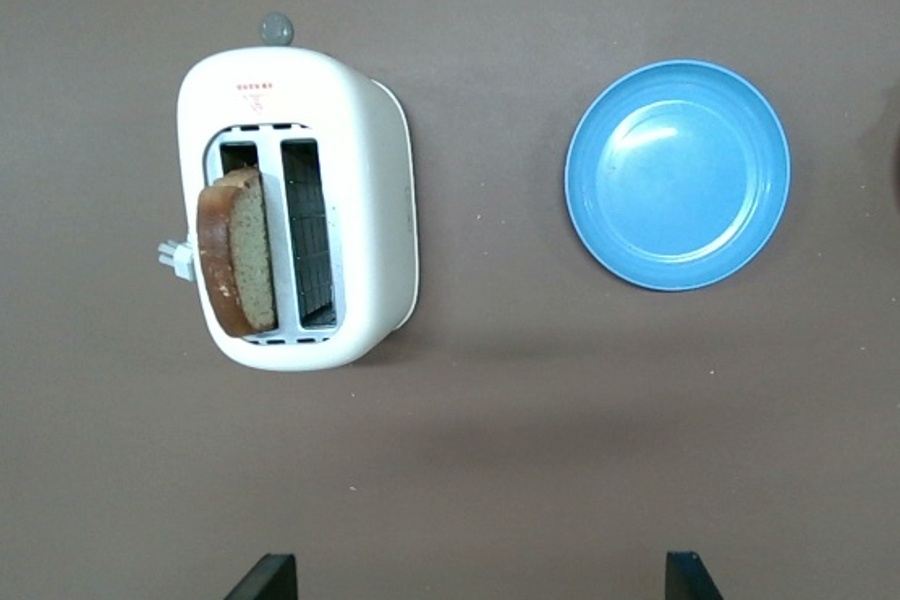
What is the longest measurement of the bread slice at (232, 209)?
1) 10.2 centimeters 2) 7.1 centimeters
1

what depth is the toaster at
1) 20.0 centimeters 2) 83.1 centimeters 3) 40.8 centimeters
3

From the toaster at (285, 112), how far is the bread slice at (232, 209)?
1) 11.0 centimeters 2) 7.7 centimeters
2

